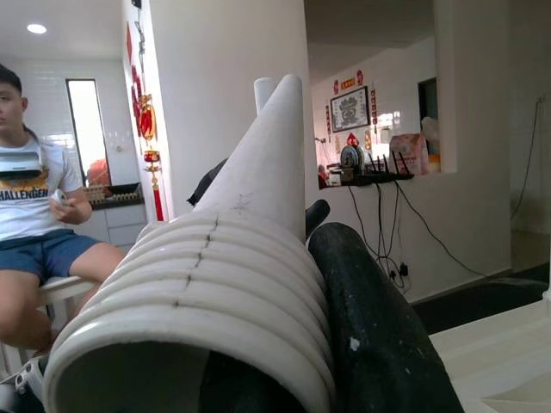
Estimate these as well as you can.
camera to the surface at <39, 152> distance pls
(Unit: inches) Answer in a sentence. From where the picture was taken, the surface at <39, 152> is about 48.3 in away.
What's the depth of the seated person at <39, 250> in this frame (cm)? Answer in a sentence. Along the camera's viewing axis, the seated person at <39, 250> is 118.6 cm out.
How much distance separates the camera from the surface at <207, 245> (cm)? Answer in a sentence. The surface at <207, 245> is at a depth of 6.9 cm.
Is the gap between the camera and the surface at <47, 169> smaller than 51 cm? nope
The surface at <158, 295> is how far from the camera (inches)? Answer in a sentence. The surface at <158, 295> has a depth from the camera of 2.5 in.
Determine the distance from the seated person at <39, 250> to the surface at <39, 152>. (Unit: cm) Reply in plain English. Straight-line distance, the seated person at <39, 250> to the surface at <39, 152>: 34.1 cm.
